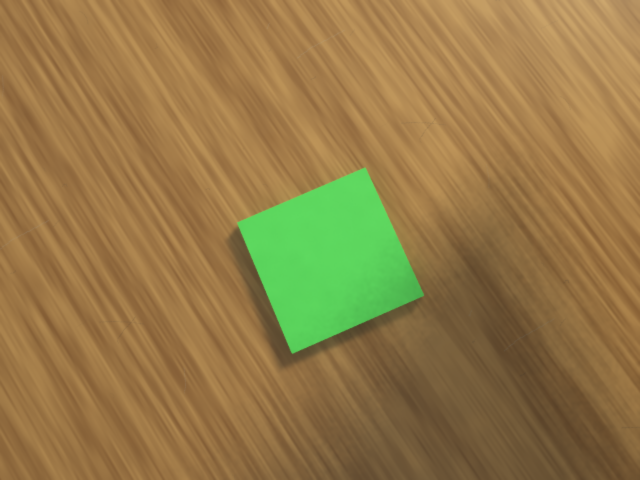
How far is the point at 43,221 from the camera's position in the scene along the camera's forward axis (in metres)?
0.26

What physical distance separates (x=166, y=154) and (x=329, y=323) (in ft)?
0.35

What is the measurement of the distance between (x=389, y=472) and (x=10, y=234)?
0.20 metres

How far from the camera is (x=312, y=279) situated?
0.25 meters

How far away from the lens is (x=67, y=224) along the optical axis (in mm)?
262

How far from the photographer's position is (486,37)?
0.27m

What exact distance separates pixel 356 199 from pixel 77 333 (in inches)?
5.34

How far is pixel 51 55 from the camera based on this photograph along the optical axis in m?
0.27

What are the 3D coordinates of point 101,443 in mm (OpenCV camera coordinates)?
(-93, 87, 248)

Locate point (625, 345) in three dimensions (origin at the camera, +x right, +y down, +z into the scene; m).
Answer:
(0.131, 0.045, 0.249)

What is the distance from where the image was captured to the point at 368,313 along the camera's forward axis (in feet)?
0.81

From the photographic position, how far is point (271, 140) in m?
0.27

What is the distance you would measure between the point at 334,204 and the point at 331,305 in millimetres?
44

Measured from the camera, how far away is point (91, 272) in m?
0.26

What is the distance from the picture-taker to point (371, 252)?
25.2 centimetres

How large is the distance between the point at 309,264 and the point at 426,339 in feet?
0.20

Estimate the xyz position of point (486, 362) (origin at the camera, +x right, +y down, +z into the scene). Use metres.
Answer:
(0.071, 0.053, 0.249)
